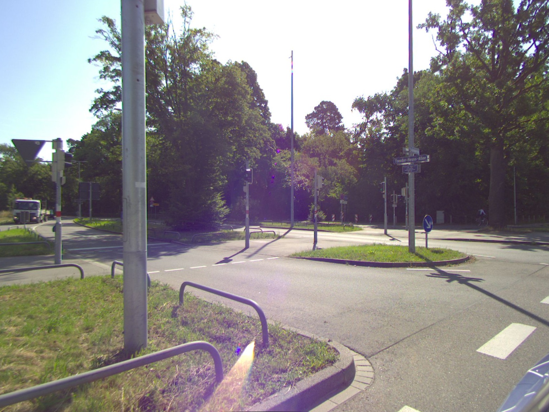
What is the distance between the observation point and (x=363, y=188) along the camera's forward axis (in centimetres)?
4472

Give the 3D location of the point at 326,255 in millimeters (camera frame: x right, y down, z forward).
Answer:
(1637, 1504, 10740)

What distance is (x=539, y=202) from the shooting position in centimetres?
4422

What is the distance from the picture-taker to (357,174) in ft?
153

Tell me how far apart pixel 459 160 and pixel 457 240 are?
22.5 m

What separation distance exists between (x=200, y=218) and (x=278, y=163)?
29897mm

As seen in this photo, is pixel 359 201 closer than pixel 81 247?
No

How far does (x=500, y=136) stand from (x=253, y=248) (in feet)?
60.1

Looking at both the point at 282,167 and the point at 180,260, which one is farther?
the point at 282,167

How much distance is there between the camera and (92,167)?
74054 mm

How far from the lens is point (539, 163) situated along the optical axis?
48.6 m

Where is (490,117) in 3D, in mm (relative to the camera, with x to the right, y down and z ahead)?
(13554, -5360, 21740)

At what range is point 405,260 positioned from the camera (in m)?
9.43

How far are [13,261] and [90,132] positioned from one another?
71.8 m

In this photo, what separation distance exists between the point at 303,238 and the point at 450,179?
1042 inches

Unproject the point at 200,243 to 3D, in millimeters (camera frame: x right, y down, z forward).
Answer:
(-3428, 1661, 15698)

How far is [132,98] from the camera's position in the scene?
3.14 meters

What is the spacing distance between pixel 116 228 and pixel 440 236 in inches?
846

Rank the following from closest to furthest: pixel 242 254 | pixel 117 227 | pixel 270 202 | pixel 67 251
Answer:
pixel 242 254 → pixel 67 251 → pixel 117 227 → pixel 270 202

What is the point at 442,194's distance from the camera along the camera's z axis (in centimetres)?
3912

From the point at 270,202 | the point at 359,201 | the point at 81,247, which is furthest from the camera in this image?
the point at 270,202

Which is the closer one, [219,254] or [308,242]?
[219,254]

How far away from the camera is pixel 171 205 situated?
21.0 metres
